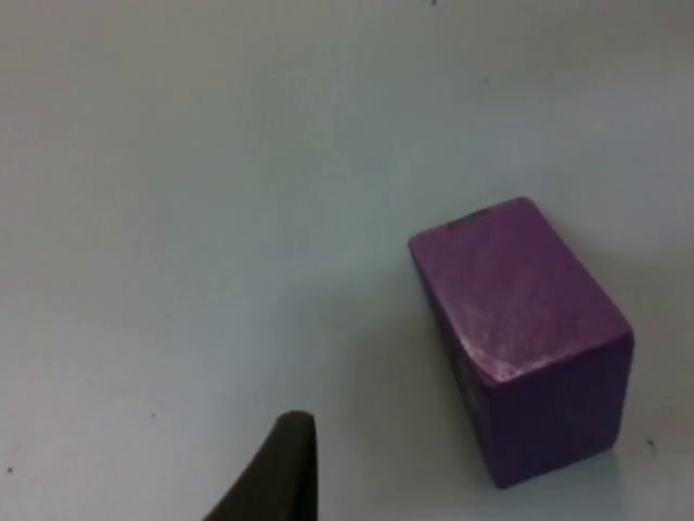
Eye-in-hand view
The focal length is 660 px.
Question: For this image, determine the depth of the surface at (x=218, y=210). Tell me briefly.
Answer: About 14.5 cm.

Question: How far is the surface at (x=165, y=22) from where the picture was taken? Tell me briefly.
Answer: About 14.4 cm from the camera.

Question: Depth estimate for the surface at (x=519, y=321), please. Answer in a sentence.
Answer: It's about 12.6 cm away.

